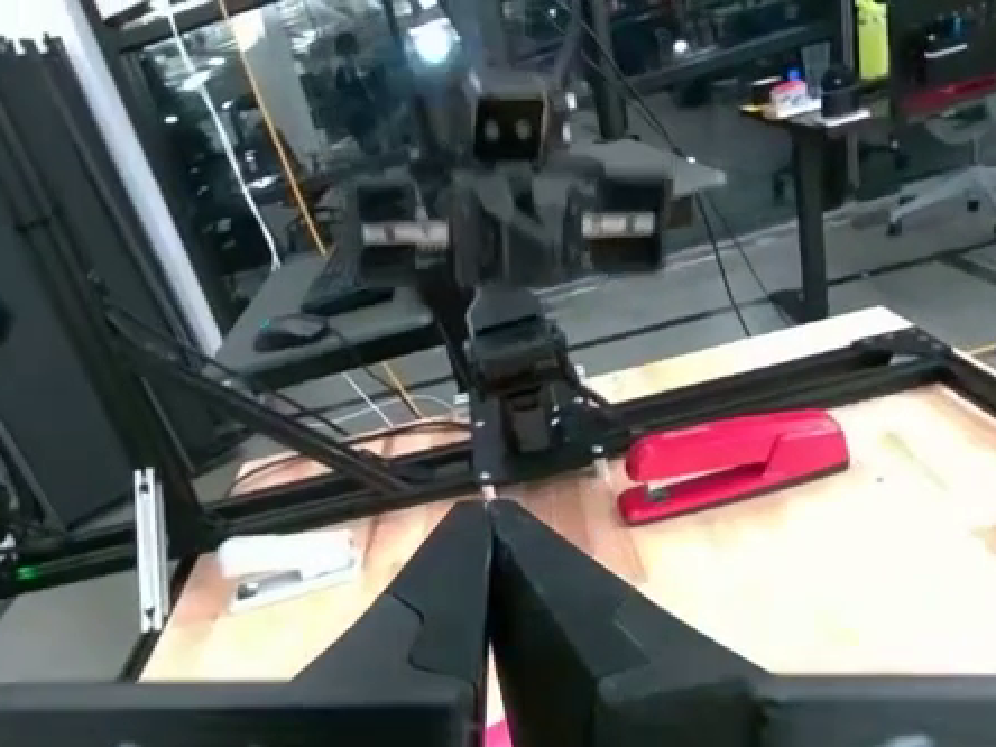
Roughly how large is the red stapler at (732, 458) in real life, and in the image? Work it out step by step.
True size ≈ 16.0 cm
Endpoints: (637, 482), (842, 431)
Apparent size = √((842 − 637)² + (482 − 431)²) = 211 px
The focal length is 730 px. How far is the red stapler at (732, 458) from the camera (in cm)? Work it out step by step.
Distance from the camera = focal length × true size ÷ apparent size = 730 × 16.0 ÷ 211 = 55.4 cm
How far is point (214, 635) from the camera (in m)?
0.601
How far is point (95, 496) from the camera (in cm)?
283.7
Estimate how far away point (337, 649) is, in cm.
6.3
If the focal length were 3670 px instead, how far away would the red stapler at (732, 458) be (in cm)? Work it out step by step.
Distance from the camera = focal length × true size ÷ apparent size = 3670 × 16.0 ÷ 211 = 278.3 cm
